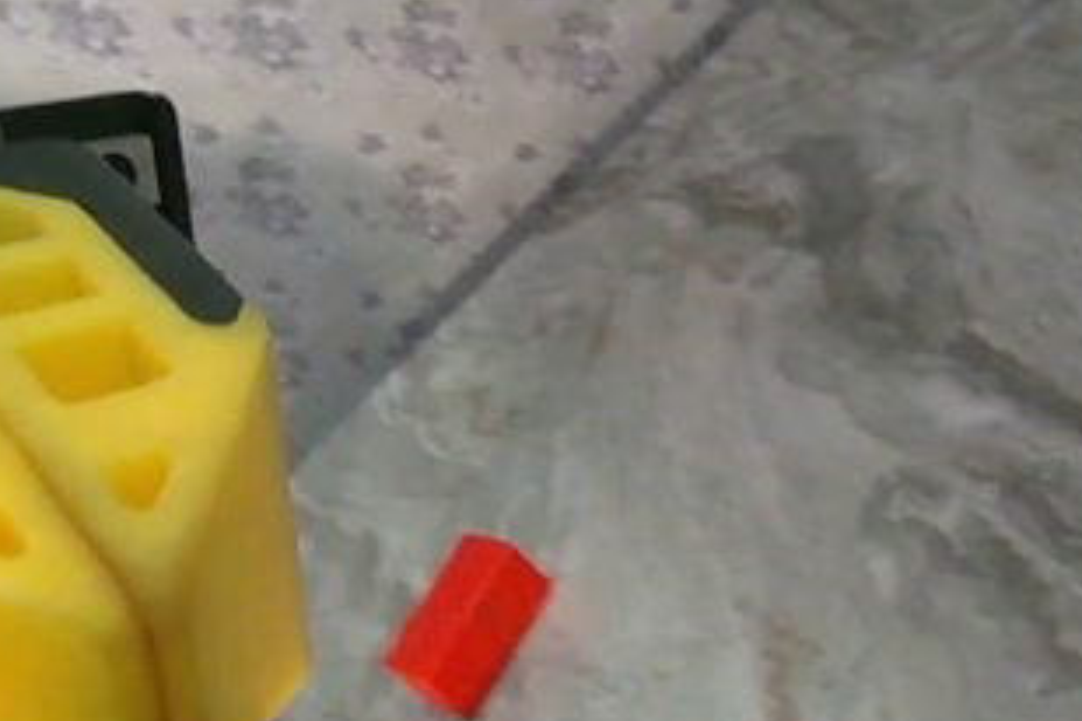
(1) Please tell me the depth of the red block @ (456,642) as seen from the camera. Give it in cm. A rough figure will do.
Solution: Somewhere near 49 cm.
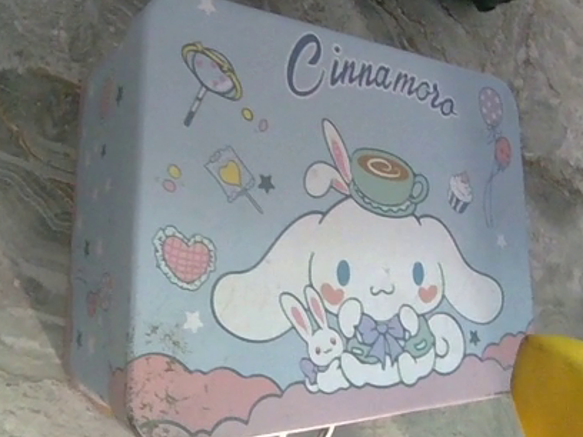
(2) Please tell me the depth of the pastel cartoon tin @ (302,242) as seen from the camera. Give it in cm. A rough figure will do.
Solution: Somewhere near 17 cm.
